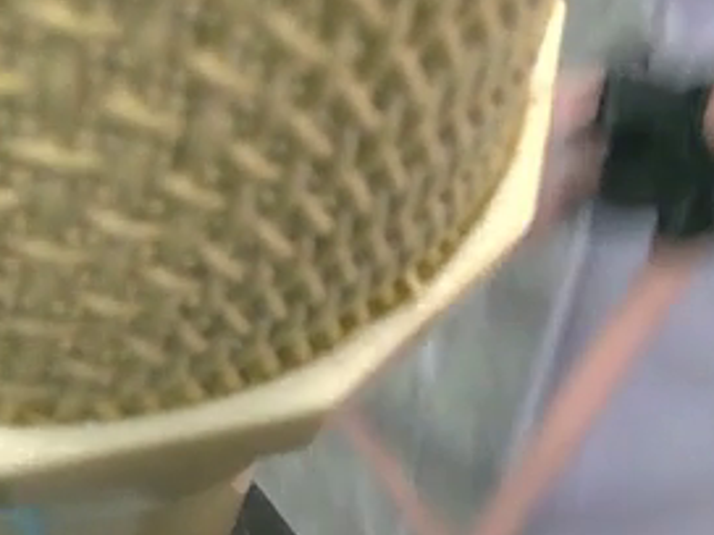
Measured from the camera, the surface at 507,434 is 24.0 in away.
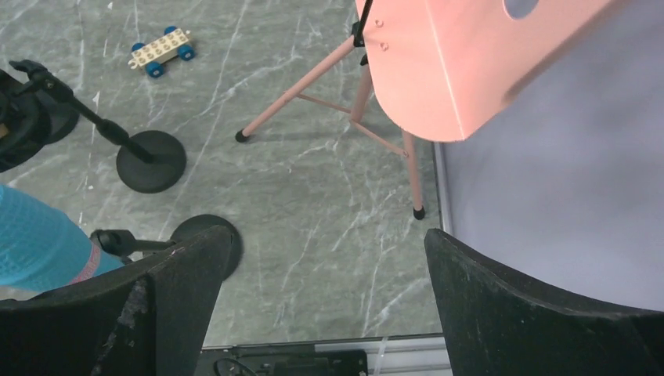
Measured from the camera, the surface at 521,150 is 17.1 in away.
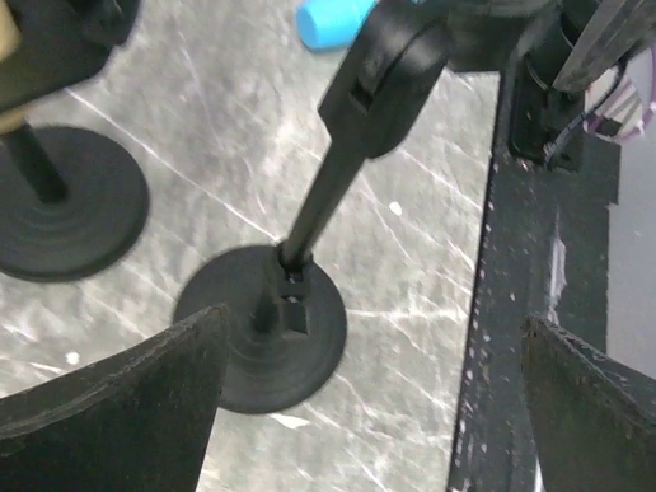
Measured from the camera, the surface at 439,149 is 18.1 in away.
